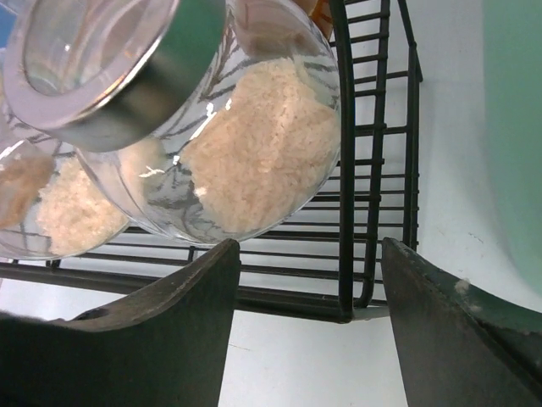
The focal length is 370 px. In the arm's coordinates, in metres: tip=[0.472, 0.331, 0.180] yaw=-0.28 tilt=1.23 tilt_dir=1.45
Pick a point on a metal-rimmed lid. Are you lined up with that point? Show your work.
Metal-rimmed lid: at (107, 59)
Going straight down, the gripper lands at: (394, 283)
Gap right in the image ≈ -0.028 m
Gap up in the image ≈ 0.042 m
Image right, in the arm's axes = (cos(yaw), sin(yaw)) = (cos(-0.28), sin(-0.28)) = (0.961, -0.276)
Image up, in the arm's axes = (-sin(yaw), cos(yaw)) = (0.276, 0.961)
Move = gap right · image right + gap up · image up = -0.028 · (0.961, -0.276) + 0.042 · (0.276, 0.961) = (-0.015, 0.048) m
Target = tip + move = (0.472, 0.331) + (-0.015, 0.048) = (0.457, 0.379) m
Distance to move = √((-0.015)² + 0.048²) = 0.050 m
Lined up (within 0.02 m)? 0.050 ≥ 0.02, so no
